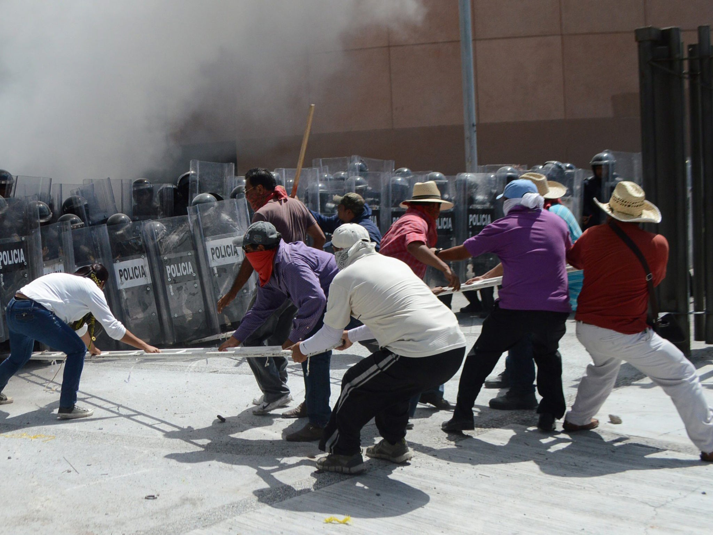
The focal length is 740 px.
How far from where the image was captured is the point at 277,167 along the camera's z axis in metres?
17.8

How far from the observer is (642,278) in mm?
4227

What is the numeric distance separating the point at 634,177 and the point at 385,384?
770 centimetres

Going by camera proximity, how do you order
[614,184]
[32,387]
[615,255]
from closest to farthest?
1. [615,255]
2. [32,387]
3. [614,184]

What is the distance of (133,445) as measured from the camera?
15.1ft

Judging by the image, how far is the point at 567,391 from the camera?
5.57 metres

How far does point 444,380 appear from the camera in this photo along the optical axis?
393 cm

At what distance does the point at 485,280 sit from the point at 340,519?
225 centimetres

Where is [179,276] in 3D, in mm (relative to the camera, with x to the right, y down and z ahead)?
(-1858, 93, 7770)

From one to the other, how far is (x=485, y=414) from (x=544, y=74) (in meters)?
13.3

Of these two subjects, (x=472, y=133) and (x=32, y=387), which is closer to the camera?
(x=32, y=387)

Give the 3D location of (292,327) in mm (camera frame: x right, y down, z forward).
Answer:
(-385, 366, 4500)

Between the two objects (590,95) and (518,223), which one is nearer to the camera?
(518,223)

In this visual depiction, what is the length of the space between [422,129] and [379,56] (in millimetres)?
1925

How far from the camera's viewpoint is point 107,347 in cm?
735

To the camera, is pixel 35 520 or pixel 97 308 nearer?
pixel 35 520

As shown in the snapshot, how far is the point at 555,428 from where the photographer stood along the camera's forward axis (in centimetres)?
471

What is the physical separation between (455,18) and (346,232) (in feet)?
46.1

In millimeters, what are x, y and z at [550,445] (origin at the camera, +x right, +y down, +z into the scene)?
(1156, 1060, 4426)

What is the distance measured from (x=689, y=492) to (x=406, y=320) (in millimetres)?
1608

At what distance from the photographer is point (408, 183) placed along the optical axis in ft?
30.6

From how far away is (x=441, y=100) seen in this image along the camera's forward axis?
16844 mm

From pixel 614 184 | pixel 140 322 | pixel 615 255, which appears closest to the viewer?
pixel 615 255
